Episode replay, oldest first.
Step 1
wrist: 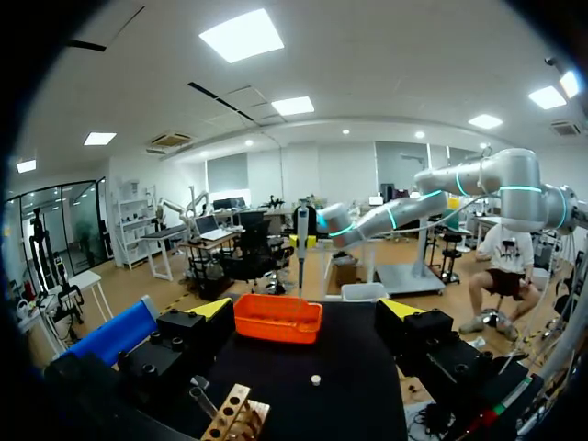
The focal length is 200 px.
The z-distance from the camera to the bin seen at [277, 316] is 0.67 metres.
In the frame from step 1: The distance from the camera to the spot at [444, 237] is 2.22 metres.
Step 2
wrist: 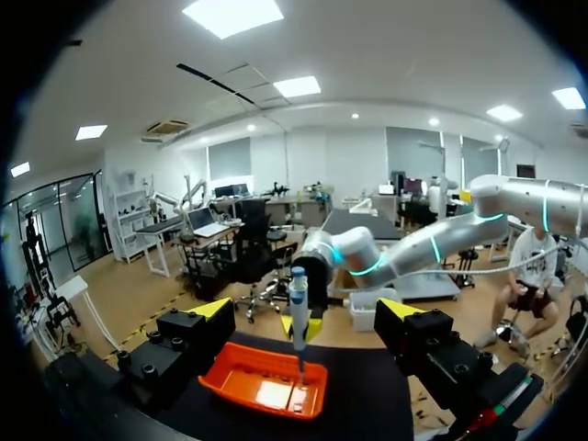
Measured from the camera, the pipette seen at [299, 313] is 0.25 metres away.
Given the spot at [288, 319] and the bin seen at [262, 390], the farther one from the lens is the bin seen at [262, 390].
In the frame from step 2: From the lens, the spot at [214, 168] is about 5.61 metres away.
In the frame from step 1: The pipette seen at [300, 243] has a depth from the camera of 0.47 metres.
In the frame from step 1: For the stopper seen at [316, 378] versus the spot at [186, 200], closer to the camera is the stopper seen at [316, 378].
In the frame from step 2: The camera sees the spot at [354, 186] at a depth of 4.76 metres.
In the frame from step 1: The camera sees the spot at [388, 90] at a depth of 2.04 metres.
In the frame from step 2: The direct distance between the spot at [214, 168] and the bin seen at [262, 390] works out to 6.39 metres.
